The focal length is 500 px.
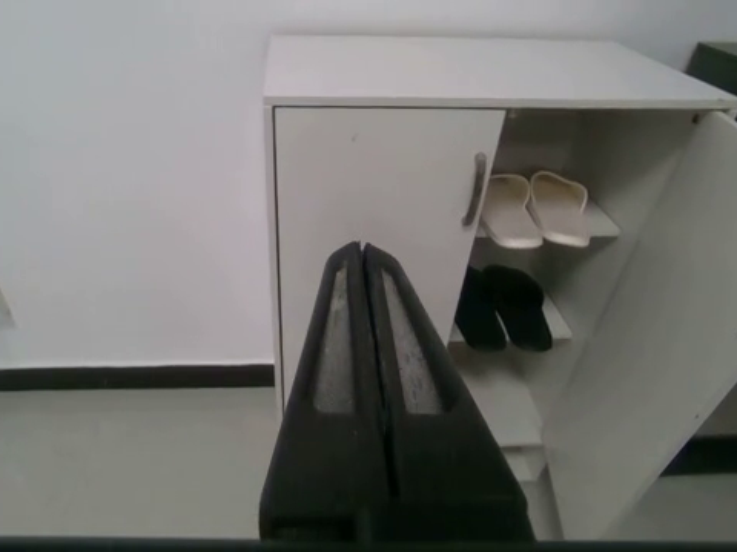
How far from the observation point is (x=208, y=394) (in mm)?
1089

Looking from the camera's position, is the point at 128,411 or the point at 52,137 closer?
the point at 52,137

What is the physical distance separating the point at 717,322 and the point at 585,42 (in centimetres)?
43.3

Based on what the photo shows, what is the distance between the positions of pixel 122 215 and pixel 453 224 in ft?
1.86

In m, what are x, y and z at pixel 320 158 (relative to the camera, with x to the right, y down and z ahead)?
(-0.051, -0.121, 0.519)

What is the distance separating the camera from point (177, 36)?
0.68 metres

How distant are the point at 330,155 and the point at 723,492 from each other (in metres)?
1.11

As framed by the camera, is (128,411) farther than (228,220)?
Yes

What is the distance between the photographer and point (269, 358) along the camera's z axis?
3.549ft

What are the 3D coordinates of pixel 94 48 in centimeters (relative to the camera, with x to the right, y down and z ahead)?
(-38.2, -31.8, 66.9)

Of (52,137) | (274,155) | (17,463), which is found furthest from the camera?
(17,463)

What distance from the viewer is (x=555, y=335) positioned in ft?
2.81

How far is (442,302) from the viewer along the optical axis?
682 millimetres

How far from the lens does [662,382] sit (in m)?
0.68

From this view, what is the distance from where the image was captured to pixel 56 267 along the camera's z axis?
870 mm

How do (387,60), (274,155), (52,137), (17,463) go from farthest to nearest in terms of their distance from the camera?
1. (17,463)
2. (52,137)
3. (387,60)
4. (274,155)

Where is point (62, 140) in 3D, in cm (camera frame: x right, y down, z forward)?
(-47.3, -21.0, 73.6)

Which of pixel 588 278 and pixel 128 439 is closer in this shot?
pixel 588 278

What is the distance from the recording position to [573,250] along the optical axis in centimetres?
84.8

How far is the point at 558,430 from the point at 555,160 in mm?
468

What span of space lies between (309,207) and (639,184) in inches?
17.28

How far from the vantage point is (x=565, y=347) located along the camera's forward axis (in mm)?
877

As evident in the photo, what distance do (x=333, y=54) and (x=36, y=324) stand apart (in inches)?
31.23
